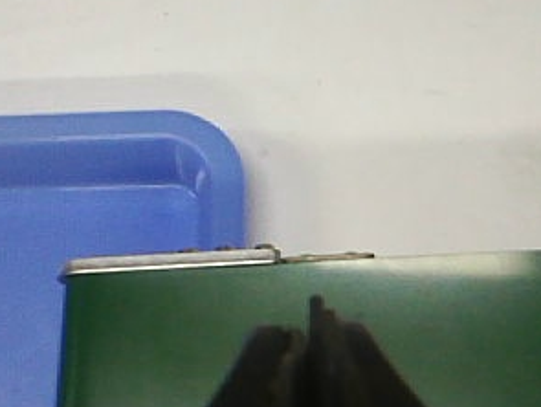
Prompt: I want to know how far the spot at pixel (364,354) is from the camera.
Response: 103 millimetres

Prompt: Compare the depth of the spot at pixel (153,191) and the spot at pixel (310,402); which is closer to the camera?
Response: the spot at pixel (310,402)

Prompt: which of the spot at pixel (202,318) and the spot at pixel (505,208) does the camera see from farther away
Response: the spot at pixel (505,208)

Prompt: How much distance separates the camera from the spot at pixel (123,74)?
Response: 425 millimetres

